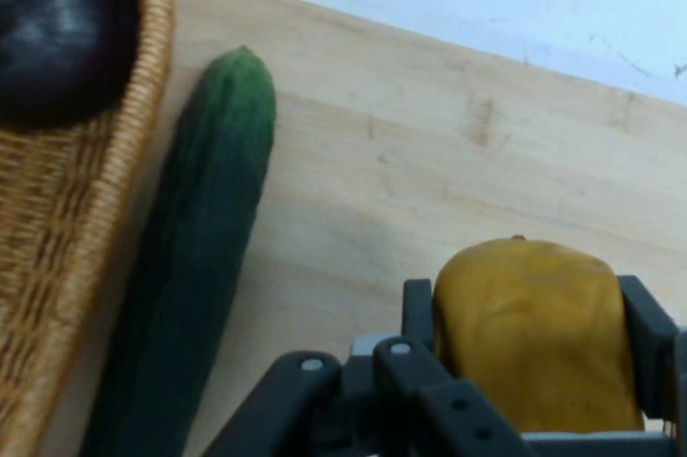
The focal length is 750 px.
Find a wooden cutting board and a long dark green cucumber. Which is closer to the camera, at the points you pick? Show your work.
Wooden cutting board: at (422, 148), depth: about 33.5 cm
Long dark green cucumber: at (183, 279), depth: about 27.8 cm
Depths: 27.8 < 33.5
Answer: long dark green cucumber
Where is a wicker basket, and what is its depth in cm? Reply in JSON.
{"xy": [67, 179], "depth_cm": 30.8}
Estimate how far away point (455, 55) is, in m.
0.346
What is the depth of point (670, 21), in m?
0.378
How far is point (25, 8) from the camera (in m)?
0.255
